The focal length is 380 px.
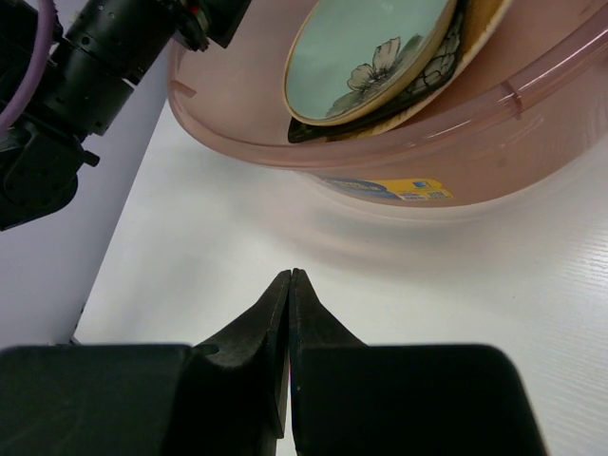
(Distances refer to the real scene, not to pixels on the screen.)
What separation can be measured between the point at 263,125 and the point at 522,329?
1.037 ft

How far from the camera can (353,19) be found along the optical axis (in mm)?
368

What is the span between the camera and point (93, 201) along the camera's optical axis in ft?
2.315

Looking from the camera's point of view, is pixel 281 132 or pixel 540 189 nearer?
pixel 540 189

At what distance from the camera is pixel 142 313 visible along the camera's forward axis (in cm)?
55.0

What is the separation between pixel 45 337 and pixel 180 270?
1.204 feet

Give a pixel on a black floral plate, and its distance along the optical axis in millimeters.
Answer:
[432, 66], 270 millimeters

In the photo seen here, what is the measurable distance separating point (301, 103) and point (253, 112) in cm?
7.5

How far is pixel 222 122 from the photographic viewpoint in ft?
1.130

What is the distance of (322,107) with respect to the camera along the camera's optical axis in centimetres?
34.3

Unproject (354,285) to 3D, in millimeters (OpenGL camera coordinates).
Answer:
(46, -51, -353)

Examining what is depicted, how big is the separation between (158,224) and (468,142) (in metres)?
0.511

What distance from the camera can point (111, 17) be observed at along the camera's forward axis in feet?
0.833

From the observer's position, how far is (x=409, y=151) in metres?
0.181

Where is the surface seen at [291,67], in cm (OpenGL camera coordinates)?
(-1.5, 16.8, -38.6)

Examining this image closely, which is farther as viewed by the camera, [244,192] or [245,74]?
[244,192]

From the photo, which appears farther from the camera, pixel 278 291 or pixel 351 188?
pixel 351 188

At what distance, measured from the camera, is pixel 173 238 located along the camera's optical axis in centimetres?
55.8
